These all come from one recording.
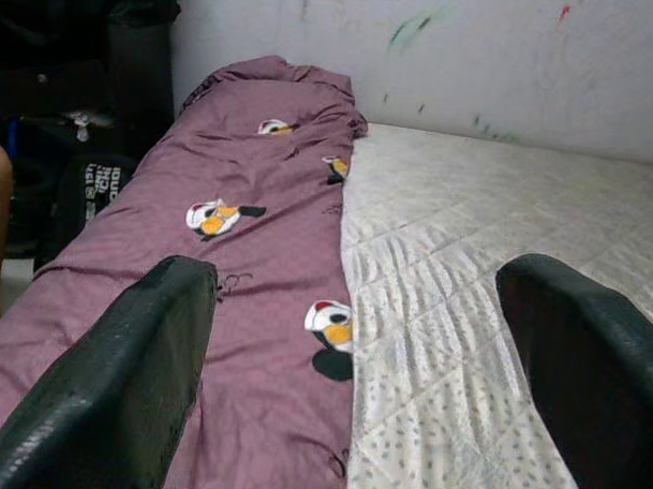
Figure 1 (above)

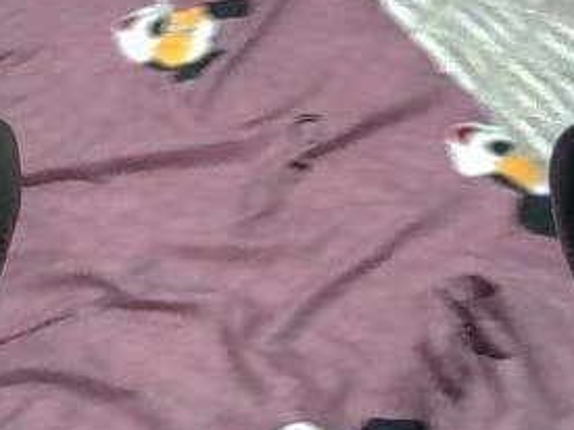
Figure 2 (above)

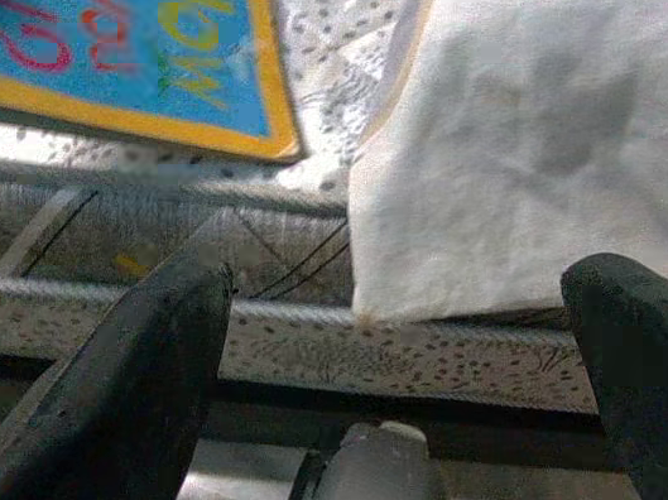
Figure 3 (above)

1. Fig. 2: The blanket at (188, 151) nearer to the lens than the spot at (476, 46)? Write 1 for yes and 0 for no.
1
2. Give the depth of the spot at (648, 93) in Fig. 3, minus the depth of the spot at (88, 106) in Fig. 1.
-870 mm
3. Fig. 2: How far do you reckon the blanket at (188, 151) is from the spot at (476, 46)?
approx. 333 mm
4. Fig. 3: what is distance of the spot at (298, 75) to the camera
approx. 298 mm
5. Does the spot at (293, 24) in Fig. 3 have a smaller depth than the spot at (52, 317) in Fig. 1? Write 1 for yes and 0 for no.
1
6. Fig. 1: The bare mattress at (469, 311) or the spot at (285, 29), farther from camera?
the spot at (285, 29)
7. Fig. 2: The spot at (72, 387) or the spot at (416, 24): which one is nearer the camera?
the spot at (72, 387)
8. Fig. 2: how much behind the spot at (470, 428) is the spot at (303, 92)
approx. 289 mm
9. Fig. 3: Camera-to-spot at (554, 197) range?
approx. 207 mm
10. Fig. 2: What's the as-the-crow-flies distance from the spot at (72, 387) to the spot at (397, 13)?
approx. 530 mm
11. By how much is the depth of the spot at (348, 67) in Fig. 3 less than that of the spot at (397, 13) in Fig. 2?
551 mm
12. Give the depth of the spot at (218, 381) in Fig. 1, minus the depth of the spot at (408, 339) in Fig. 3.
175 mm
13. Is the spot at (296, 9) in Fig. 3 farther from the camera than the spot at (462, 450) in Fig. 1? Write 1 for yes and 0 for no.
0
